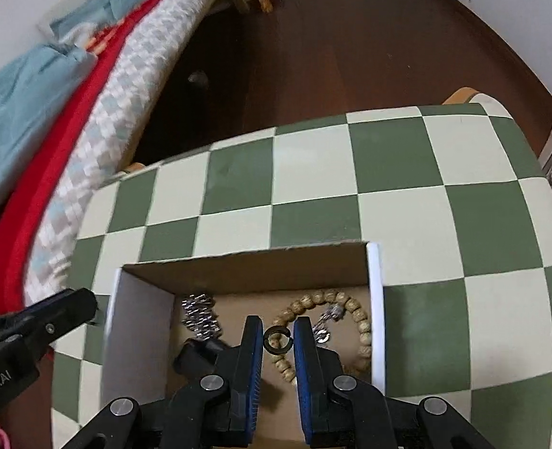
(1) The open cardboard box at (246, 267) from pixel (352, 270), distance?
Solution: approx 0.067m
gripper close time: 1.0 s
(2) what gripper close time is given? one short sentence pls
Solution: The gripper close time is 1.0 s.
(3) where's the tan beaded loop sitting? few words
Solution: inside the open box
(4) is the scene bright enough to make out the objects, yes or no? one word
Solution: Yes
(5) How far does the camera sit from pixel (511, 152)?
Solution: 0.207m.
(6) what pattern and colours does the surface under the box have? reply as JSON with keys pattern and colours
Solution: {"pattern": "checkered", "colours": ["green", "white"]}
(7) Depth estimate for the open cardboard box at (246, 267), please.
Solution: 0.183m.
